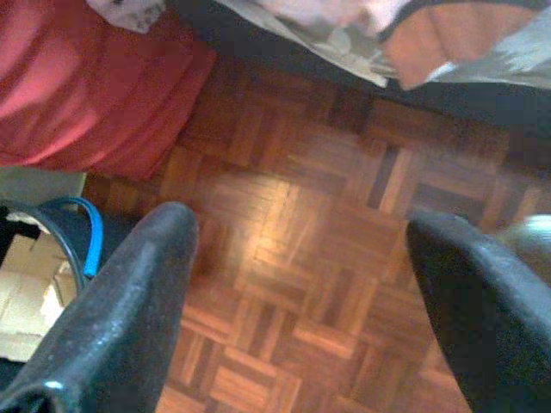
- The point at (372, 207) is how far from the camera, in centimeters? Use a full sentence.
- The distance from the camera to the point at (372, 207) is 63.5 cm.
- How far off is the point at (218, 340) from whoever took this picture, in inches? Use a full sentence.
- The point at (218, 340) sits 27.7 in from the camera.
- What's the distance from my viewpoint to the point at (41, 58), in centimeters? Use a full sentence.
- The point at (41, 58) is at a depth of 38.5 cm.
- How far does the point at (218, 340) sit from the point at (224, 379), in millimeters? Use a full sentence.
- The point at (218, 340) lies at a distance from the point at (224, 379) of about 87 mm.
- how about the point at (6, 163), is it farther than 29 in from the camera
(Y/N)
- N.
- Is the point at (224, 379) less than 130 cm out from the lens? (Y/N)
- Y.
